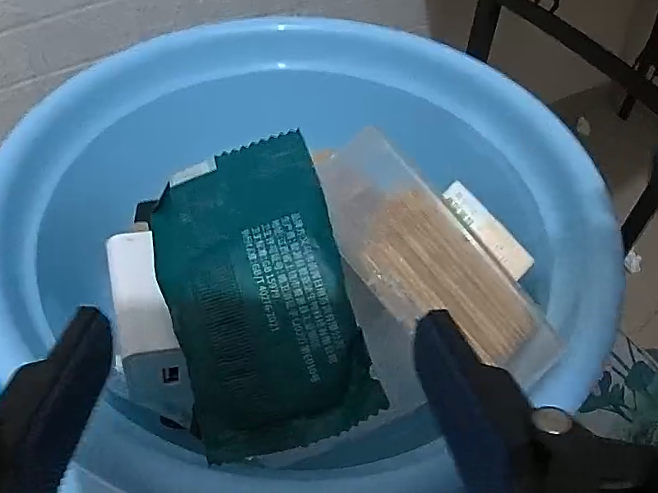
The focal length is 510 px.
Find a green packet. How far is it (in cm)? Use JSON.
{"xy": [250, 275], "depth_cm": 13.1}
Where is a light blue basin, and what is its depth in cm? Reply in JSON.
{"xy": [173, 101], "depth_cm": 27.0}
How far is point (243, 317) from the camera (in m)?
0.127
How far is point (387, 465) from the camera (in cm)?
10.7
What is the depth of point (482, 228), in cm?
18.0
